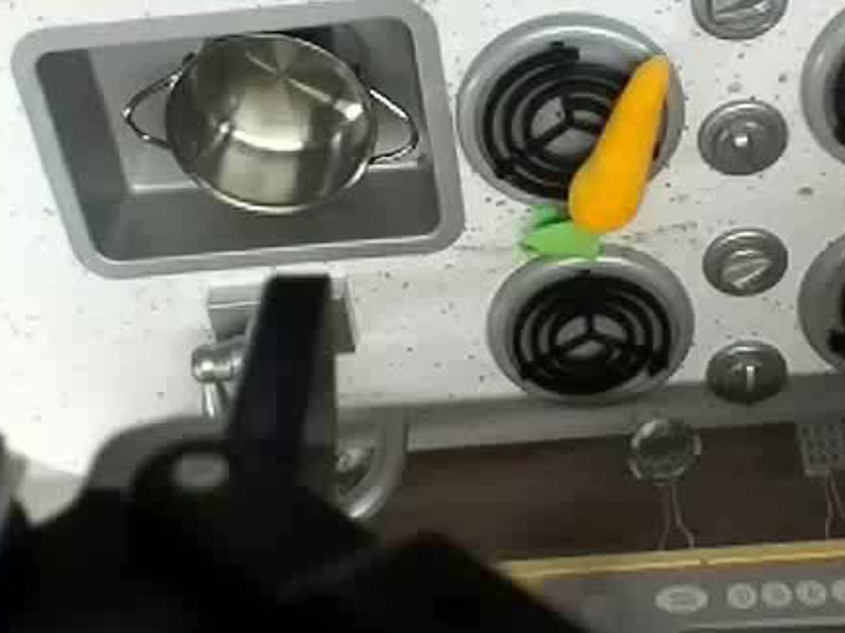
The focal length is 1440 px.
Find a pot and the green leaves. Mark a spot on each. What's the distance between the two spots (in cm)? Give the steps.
Pot: pixel (269, 124), depth ≈ 89.3 cm
Green leaves: pixel (559, 236), depth ≈ 90.4 cm
Gap in the image plane ≈ 19.4 cm
Depth gap = 90.4 - 89.3 = 1.1 cm
Straight-line distance = √(gap in the image plane² + depth gap²) = √(19.4² + 1.1²) = 19.4 cm
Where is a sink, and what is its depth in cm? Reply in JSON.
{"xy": [138, 216], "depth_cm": 94.3}
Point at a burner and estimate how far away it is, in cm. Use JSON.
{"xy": [538, 120], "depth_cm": 85.8}
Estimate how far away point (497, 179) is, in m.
0.883
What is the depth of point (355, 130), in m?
0.891
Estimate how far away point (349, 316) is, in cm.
96.2
